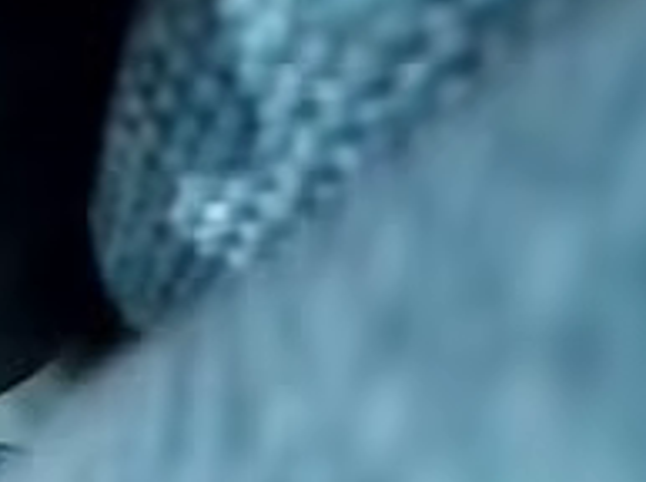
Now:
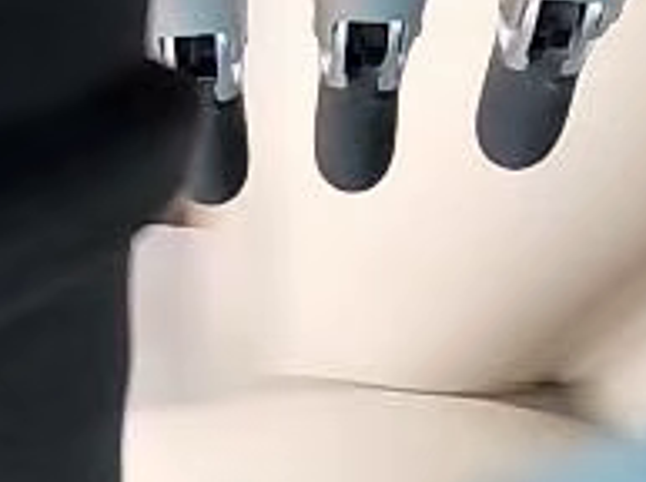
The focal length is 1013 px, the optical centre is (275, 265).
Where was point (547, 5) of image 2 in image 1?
out of view
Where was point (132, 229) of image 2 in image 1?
on the gripper
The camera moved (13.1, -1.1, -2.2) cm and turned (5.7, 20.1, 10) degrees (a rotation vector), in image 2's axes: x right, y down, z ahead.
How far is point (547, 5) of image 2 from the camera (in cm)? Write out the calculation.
Same point in image 1: out of view, so can't triangulate
Depth ≈ 13.3 cm
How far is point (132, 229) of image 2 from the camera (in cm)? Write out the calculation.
Same point in image 1: it moves with the camera, so can't triangulate
Depth ≈ 6.5 cm
